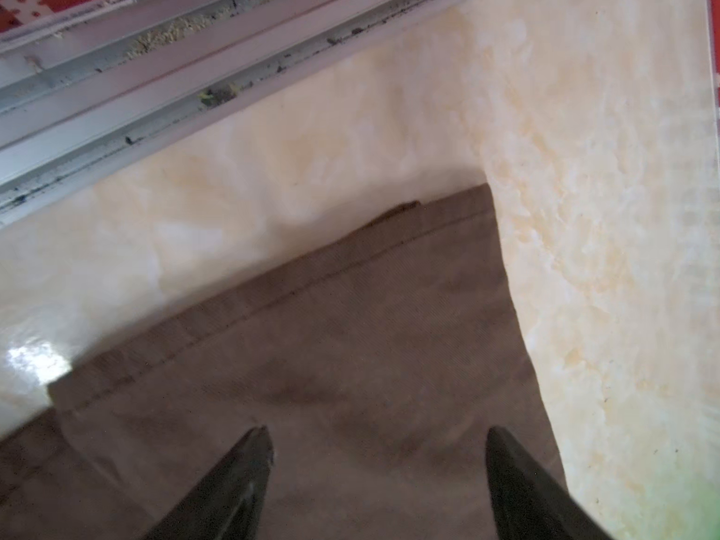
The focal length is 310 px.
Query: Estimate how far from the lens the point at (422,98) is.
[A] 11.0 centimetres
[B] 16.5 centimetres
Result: [B]
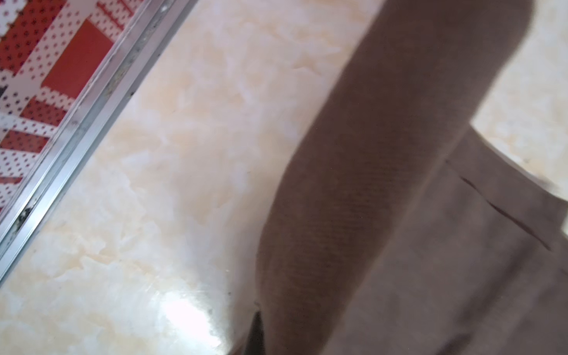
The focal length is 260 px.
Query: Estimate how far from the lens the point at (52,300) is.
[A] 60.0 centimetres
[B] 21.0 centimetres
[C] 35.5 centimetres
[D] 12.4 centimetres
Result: [B]
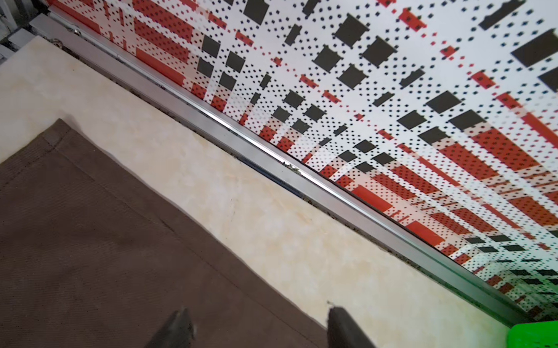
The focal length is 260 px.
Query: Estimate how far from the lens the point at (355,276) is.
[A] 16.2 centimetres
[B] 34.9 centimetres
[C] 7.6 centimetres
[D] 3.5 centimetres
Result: [B]
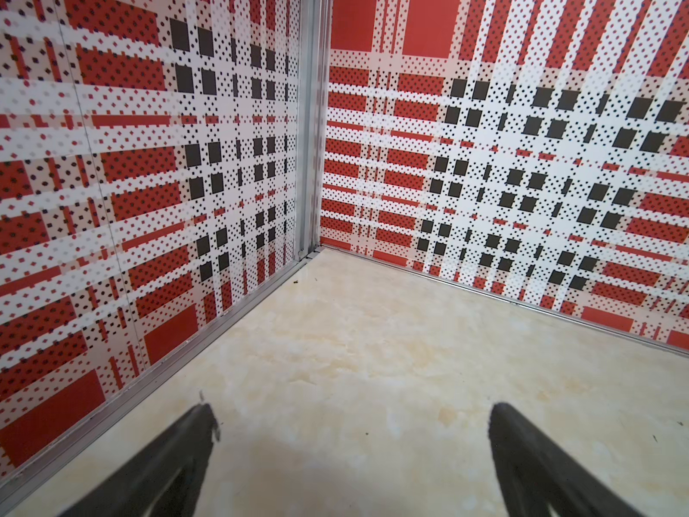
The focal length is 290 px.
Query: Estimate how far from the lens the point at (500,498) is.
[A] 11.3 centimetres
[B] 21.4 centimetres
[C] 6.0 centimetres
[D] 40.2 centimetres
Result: [B]
